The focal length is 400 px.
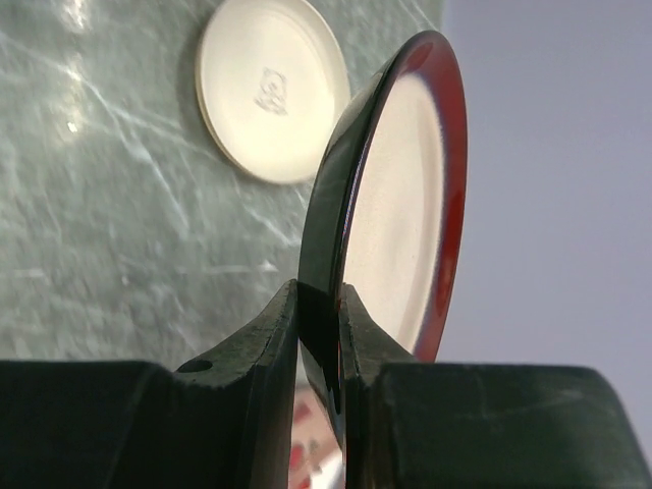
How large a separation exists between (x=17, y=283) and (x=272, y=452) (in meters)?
0.347

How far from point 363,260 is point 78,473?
0.572 ft

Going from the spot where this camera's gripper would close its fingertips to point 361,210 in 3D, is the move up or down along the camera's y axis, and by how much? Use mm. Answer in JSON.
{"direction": "up", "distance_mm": 34}

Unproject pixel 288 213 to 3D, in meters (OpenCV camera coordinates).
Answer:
(-0.056, -0.036, 0.499)

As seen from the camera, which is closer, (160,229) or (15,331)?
(15,331)

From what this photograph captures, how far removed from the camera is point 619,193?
48.0cm

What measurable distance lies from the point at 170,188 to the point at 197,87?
103 millimetres

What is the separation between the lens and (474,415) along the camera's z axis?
3.2cm

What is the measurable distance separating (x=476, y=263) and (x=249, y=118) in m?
0.394

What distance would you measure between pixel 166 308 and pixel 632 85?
1.943 feet

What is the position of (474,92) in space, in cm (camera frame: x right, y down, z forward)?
(21.9, -23.5, 62.2)

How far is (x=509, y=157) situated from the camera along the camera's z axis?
0.579m

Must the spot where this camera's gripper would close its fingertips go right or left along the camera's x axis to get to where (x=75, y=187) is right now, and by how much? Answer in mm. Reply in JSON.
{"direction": "left", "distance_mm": 219}

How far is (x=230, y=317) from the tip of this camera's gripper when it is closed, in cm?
34.1

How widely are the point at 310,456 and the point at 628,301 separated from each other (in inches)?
17.80

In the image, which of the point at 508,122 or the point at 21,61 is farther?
the point at 508,122

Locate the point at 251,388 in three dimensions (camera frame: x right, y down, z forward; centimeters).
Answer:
(-1.3, 2.3, 6.4)

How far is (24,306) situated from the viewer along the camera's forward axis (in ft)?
1.087

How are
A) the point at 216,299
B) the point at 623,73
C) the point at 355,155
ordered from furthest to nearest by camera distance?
the point at 623,73, the point at 216,299, the point at 355,155

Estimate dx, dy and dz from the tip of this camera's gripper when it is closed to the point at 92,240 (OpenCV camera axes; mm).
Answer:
(-213, -20, 209)

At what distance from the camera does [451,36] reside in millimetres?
655

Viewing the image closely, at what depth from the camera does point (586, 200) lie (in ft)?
1.659

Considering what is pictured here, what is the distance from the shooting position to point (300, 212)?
1.677 ft

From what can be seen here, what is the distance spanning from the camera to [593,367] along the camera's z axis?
493 millimetres

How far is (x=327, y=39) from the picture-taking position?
1.529 ft

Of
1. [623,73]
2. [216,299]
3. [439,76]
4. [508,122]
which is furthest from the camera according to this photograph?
[508,122]

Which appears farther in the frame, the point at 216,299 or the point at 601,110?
the point at 601,110
